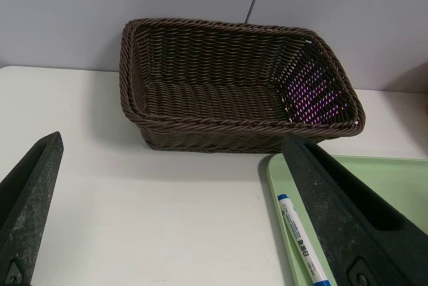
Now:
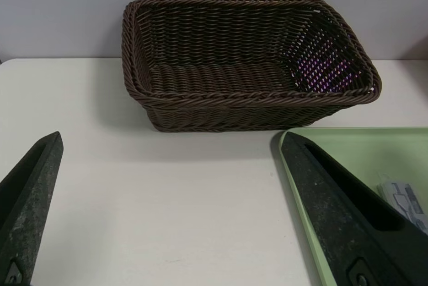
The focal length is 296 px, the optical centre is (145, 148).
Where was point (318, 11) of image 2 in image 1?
[309, 41]
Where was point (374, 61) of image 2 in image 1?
[360, 93]
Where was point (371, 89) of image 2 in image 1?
[356, 122]
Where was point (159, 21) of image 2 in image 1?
[157, 40]
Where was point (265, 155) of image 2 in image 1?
[253, 178]
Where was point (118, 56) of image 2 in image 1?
[116, 70]
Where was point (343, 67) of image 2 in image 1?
[331, 98]
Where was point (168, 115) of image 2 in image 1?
[162, 136]
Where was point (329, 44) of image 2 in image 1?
[319, 74]
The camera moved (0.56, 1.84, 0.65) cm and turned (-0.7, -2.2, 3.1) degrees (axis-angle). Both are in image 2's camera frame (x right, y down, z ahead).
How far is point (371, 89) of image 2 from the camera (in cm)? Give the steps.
Same point in image 1: (356, 122)
Lens distortion: small
Corrected for the turn = (356, 122) rotated by (0.7, 2.2, -3.1) degrees = (372, 106)
Parallax in y = 106 - 89 = 17 px
Pixels from centre = 106 - 148 = -42 px
Depth = (focal length * move down - pixels from centre * move ahead) / parallax = (296 * 1.84 - (-42) * 0.65) / 17 = (544.64 - (-27.3)) / 17 = 571.94 / 17 = 33.6 cm
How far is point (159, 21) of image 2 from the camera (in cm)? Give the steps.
Same point in image 1: (157, 40)
Lens distortion: small
Corrected for the turn = (157, 40) rotated by (0.7, 2.2, -3.1) degrees = (162, 35)
Parallax in y = 35 - 21 = 14 px
Pixels from centre = 35 - 148 = -113 px
Depth = (focal length * move down - pixels from centre * move ahead) / parallax = (296 * 1.84 - (-113) * 0.65) / 14 = (544.64 - (-73.45)) / 14 = 618.09 / 14 = 44.1 cm
